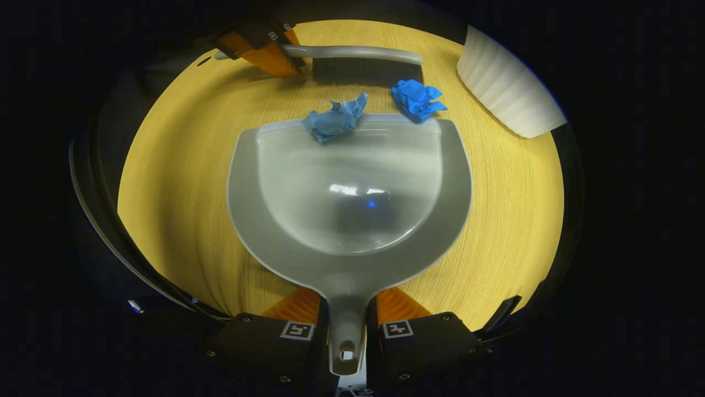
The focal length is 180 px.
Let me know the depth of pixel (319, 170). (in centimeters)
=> 14.7cm
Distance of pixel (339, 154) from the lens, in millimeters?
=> 146mm
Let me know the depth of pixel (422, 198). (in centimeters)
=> 14.1cm
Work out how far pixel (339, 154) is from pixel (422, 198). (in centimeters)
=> 8.3cm
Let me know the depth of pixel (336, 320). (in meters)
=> 0.087m
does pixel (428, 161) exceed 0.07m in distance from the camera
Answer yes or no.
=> yes
